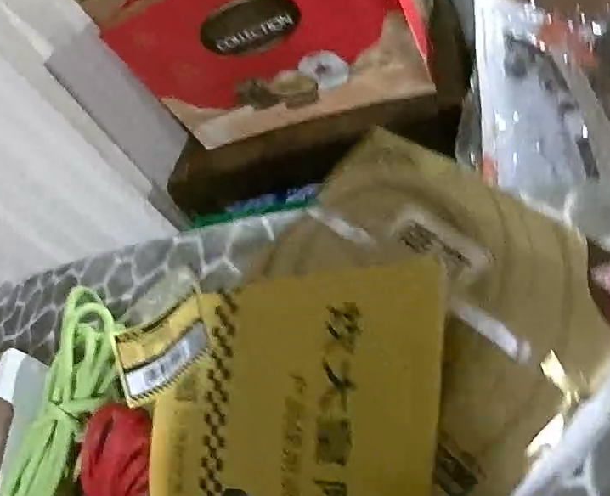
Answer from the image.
Taking depth into account, the spot at pixel [95, 66] and the dark stand at [272, 166] are 29.2cm apart.
Between the dark stand at [272, 166] and the spot at pixel [182, 25], the one closer to the camera is the spot at pixel [182, 25].
The distance between the lens and the spot at pixel [178, 284] is 28.0cm.
For the spot at pixel [91, 108] versus the spot at pixel [351, 421], the deeper object is the spot at pixel [91, 108].
The spot at pixel [89, 138] lies at roughly 59.3cm from the camera.
